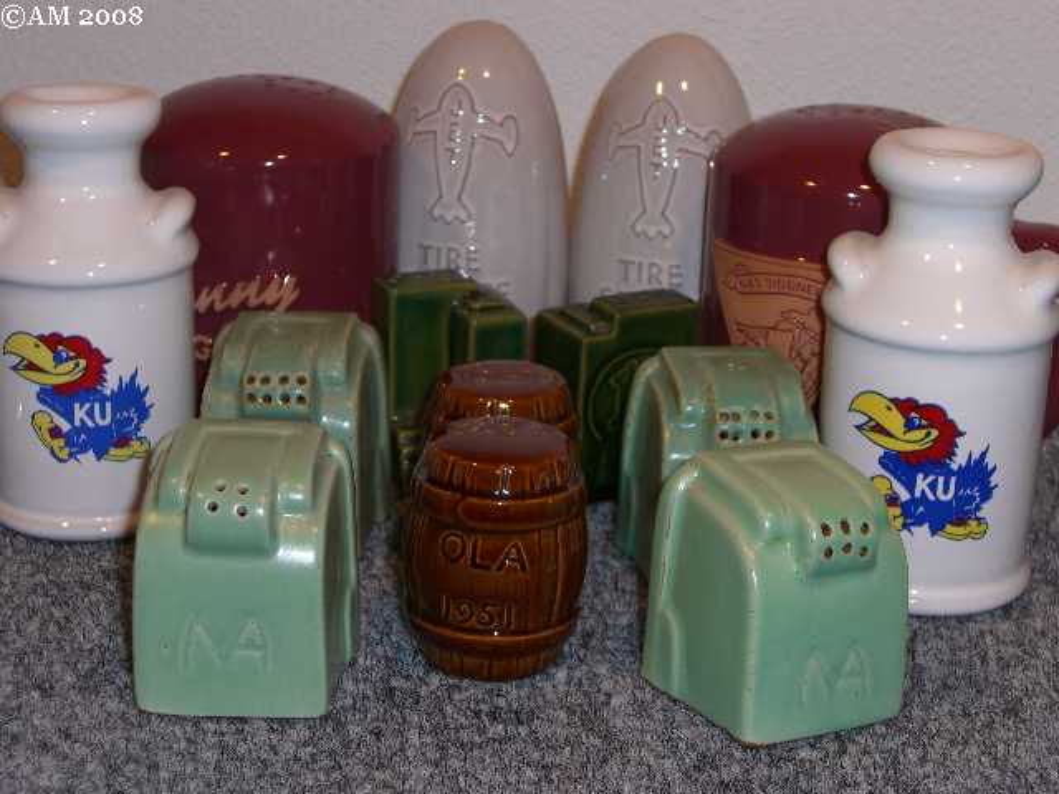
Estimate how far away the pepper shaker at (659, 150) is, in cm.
71.1
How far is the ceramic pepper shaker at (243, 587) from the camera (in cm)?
47.8
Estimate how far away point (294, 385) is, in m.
0.55
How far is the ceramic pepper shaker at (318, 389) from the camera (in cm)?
57.3
